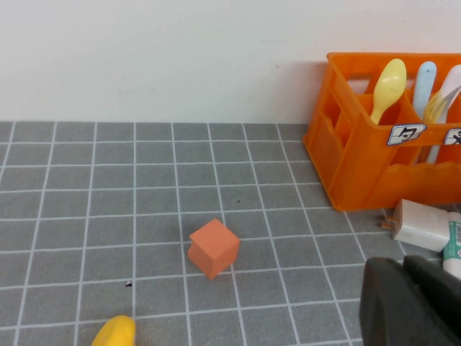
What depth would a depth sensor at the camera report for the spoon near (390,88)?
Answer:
about 19.1 in
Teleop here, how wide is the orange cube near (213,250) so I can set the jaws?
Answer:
about 2.0 in
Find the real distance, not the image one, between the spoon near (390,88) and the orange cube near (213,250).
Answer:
about 10.4 in
